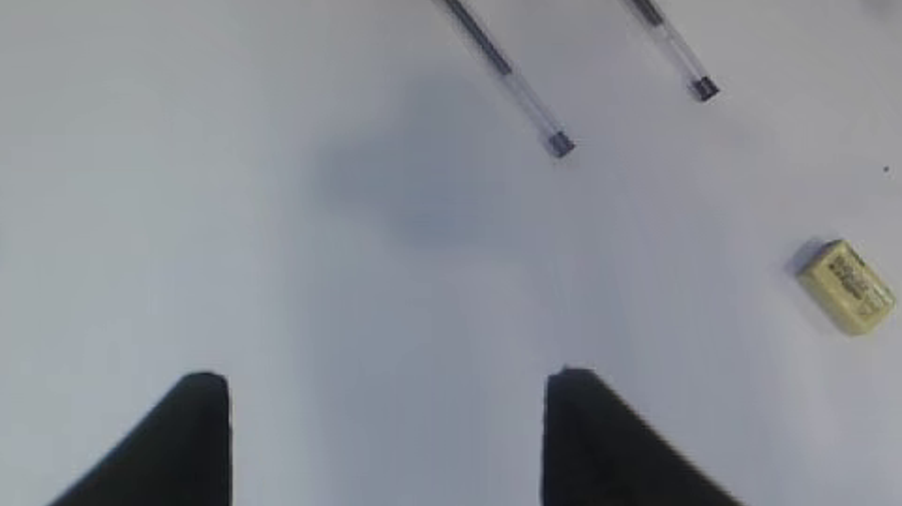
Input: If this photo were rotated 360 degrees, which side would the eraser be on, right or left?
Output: right
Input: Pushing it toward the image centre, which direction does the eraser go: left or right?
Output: left
